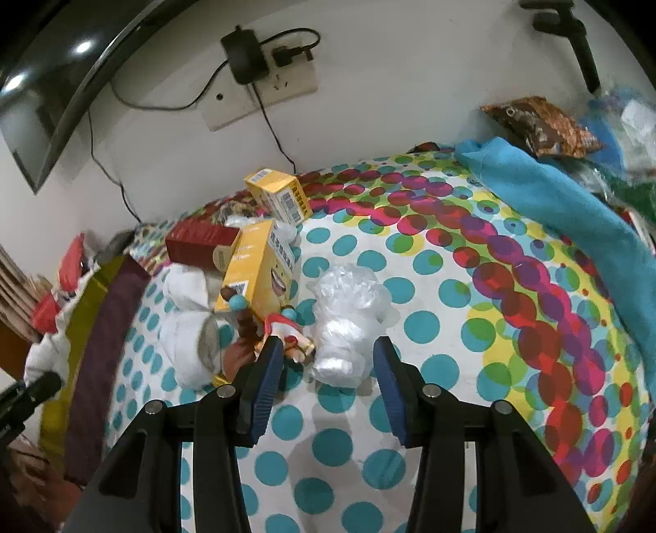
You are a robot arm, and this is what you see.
The segment joining the spot at pixel (503,184) and the plastic bag at (349,324) has a length of 0.213 m.
The spot at pixel (147,128) sits 0.288 m from the camera.
The z-distance from the camera to the spot at pixel (300,380) is 0.161 m.
Of the two, the spot at pixel (503,184) and the plastic bag at (349,324), the one nearest the camera is the plastic bag at (349,324).
The distance between the lens and the spot at pixel (356,281) is 0.146 m.
The vector from the spot at pixel (356,281) to the spot at pixel (300,380) has a length of 0.077 m.
